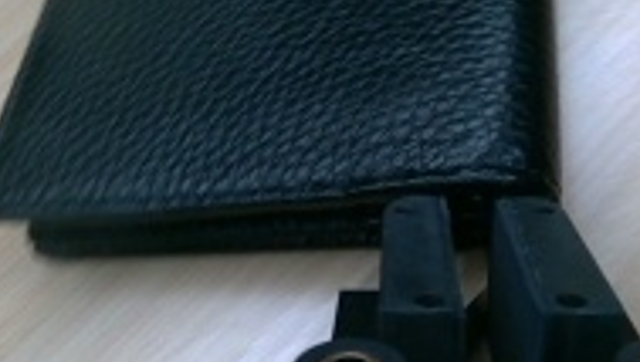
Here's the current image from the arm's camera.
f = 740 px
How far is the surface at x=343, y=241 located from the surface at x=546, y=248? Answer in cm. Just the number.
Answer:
3.3
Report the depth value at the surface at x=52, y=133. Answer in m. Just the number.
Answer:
0.129
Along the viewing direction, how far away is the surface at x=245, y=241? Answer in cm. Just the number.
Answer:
11.6
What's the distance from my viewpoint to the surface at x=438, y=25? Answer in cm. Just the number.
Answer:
11.0
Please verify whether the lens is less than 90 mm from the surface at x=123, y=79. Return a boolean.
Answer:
False
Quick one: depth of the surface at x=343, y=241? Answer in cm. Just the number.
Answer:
10.5
